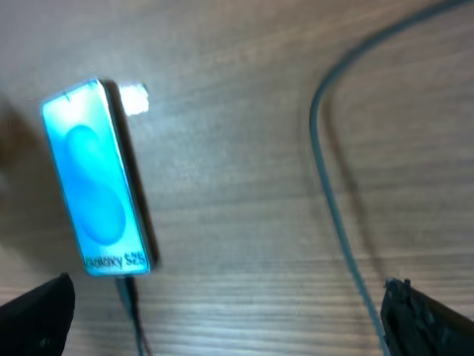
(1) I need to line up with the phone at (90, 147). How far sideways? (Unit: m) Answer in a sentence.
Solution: Measured left/right from the fingertips, the phone at (90, 147) sits 0.104 metres left.
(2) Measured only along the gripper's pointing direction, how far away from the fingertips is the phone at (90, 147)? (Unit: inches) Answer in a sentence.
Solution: The axial distance from the jaws to the phone at (90, 147) is 6.0 inches.
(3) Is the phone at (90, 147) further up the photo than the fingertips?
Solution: Yes.
